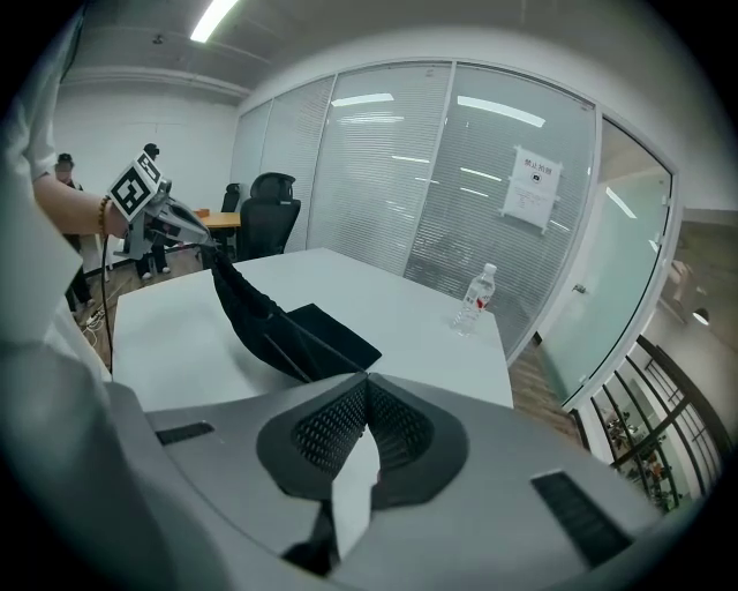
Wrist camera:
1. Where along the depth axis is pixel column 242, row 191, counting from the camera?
It's roughly 213.6 cm from the lens.
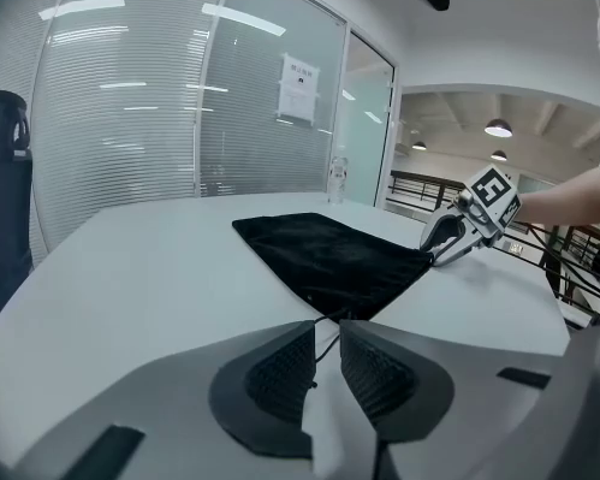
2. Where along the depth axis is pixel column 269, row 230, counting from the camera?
It's roughly 37.6 cm from the lens.
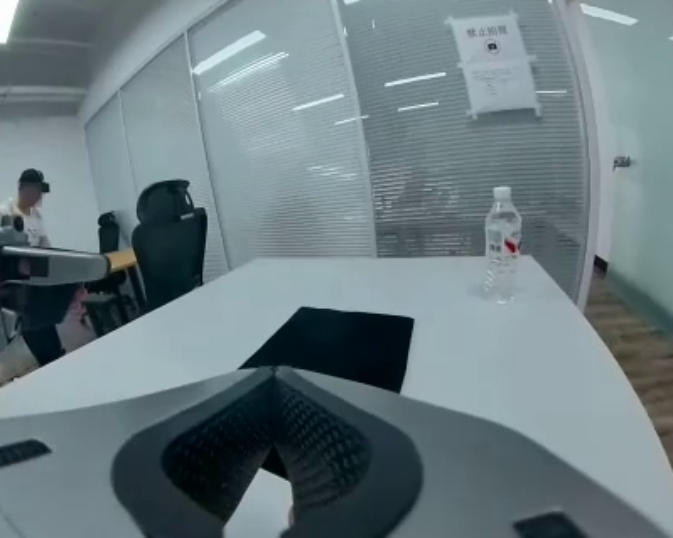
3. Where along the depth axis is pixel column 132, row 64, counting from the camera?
It's roughly 144.2 cm from the lens.
